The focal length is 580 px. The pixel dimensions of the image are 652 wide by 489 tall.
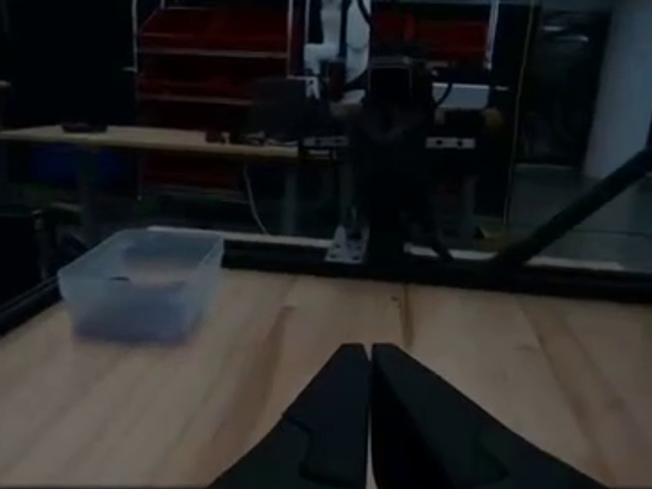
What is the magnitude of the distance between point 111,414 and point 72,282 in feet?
0.512

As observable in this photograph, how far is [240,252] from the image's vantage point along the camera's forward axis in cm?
80.0

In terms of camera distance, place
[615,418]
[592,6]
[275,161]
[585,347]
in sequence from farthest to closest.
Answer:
[592,6], [275,161], [585,347], [615,418]

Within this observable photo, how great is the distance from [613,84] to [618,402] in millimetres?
4871

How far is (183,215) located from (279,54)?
1.182 meters

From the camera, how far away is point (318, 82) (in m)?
2.661

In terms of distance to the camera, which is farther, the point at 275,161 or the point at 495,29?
the point at 495,29

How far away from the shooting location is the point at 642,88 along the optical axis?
4.660 m

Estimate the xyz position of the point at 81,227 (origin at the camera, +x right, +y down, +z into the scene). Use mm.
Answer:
(-1444, -98, 3384)

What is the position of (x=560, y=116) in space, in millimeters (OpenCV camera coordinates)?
(1907, -1038, 4790)

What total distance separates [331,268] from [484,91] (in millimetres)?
2083

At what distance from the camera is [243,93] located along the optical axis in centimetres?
373.1

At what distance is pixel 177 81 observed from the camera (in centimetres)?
377.5

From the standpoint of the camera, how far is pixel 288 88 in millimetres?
2959

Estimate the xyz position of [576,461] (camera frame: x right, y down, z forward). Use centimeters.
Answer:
(17.7, 15.4, 40.3)

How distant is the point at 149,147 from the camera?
9.045ft

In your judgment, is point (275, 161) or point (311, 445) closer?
point (311, 445)

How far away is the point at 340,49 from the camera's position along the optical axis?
2576 mm

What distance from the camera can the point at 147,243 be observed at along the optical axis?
2.295 ft

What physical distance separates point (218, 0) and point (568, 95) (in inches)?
112.48

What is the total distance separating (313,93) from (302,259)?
6.756 feet

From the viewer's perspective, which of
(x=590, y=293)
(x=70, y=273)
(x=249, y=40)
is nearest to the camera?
(x=70, y=273)

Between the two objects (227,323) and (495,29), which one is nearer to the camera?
(227,323)
